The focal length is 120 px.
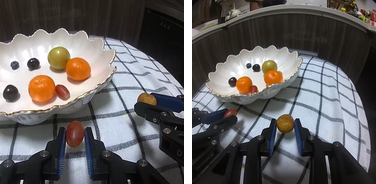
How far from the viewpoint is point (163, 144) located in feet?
0.240

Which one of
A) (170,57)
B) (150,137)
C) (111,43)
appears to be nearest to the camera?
(150,137)

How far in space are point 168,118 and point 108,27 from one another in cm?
74.0

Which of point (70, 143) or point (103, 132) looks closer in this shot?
point (70, 143)

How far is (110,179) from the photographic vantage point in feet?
0.169

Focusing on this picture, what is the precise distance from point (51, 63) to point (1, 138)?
0.169 meters

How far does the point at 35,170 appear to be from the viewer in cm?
5.2

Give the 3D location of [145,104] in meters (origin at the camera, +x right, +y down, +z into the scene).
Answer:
(0.065, 0.014, 0.136)

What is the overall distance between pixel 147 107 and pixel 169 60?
1.901ft

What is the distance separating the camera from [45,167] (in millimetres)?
60

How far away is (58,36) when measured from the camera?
0.296 metres

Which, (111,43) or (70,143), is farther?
(111,43)

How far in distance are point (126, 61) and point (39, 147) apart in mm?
288

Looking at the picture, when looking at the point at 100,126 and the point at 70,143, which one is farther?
the point at 100,126

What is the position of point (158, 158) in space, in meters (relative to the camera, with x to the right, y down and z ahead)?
(0.101, 0.093, 0.136)

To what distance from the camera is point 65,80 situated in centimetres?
23.0

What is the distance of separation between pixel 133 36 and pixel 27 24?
0.694 metres

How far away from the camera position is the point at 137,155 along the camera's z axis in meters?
0.142

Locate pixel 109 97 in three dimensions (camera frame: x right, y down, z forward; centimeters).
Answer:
(3.2, 0.9, 21.8)

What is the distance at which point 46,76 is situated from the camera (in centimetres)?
18.0

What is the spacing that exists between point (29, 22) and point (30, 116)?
2.199ft

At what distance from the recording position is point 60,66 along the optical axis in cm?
23.4

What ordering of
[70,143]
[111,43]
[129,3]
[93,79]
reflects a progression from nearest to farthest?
[70,143] < [93,79] < [111,43] < [129,3]
